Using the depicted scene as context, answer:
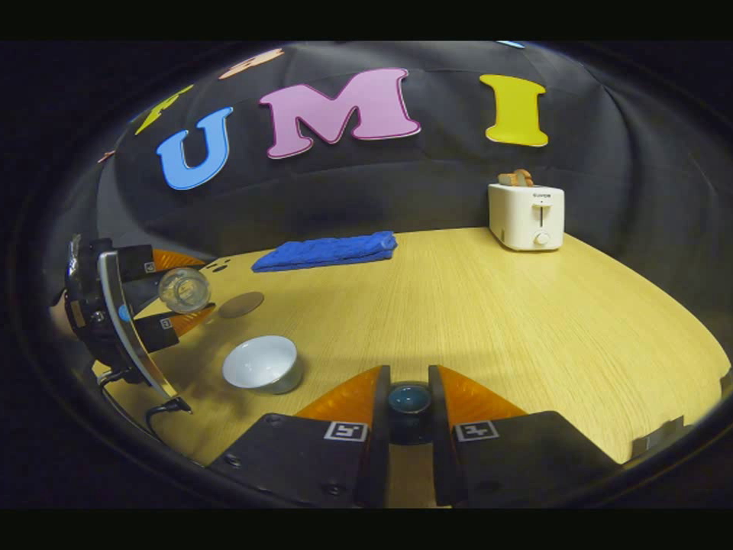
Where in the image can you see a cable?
[163, 409]

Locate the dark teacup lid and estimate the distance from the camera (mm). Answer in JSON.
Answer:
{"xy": [408, 401], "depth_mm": 104}

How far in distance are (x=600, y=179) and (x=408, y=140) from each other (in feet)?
2.234

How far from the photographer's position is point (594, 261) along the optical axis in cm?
34.5

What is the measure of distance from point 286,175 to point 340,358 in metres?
0.548

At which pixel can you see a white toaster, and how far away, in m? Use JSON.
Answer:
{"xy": [527, 215], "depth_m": 0.406}

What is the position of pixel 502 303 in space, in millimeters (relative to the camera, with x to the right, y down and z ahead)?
(194, 47, 309)

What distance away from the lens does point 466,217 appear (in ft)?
2.128

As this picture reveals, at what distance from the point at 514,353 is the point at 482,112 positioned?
0.636 m

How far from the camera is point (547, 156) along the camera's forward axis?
0.483m

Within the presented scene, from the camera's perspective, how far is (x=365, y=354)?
0.273 meters

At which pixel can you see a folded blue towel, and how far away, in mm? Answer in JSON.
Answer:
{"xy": [327, 250], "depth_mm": 600}

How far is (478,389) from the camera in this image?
98 millimetres

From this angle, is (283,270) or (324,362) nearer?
(324,362)

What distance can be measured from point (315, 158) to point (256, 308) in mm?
433

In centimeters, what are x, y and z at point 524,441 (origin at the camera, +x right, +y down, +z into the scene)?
(4.6, 6.0, 4.7)

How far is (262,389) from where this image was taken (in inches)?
8.13

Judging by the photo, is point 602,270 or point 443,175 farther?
point 443,175

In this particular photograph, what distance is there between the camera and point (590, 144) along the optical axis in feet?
1.354

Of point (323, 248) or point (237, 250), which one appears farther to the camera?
point (237, 250)

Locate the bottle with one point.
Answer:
(184, 291)

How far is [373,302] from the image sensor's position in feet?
1.264

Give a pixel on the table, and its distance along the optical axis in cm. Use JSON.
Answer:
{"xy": [529, 321], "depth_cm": 25.9}
